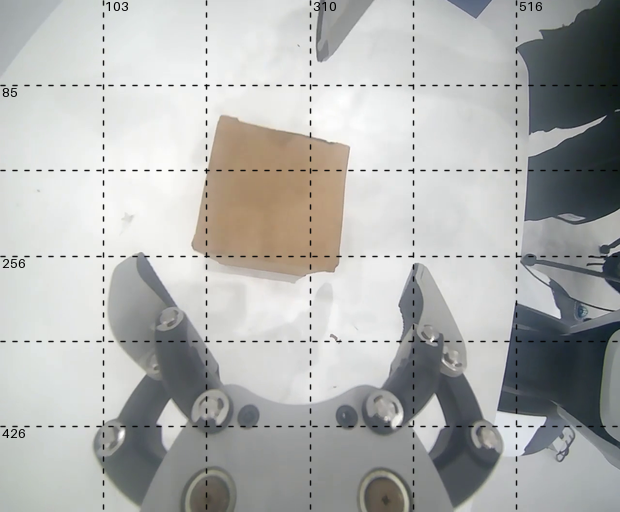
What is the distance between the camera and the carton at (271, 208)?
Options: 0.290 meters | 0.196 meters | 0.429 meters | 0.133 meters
0.133 meters
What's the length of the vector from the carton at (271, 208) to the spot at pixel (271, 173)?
0.021 meters.
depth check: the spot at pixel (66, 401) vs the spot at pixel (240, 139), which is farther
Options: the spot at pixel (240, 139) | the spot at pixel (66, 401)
the spot at pixel (66, 401)
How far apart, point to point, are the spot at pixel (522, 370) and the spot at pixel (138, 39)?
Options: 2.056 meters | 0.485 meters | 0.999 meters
0.999 meters
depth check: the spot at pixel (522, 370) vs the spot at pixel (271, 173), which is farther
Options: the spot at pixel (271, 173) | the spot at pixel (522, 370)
the spot at pixel (522, 370)
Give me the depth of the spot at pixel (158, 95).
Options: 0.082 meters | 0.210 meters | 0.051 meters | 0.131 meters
0.210 meters
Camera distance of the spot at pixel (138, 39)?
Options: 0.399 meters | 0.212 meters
0.212 meters
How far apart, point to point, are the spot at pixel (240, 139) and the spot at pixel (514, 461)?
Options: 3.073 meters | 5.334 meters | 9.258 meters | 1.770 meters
1.770 meters
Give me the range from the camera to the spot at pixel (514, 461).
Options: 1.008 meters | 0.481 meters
1.008 meters
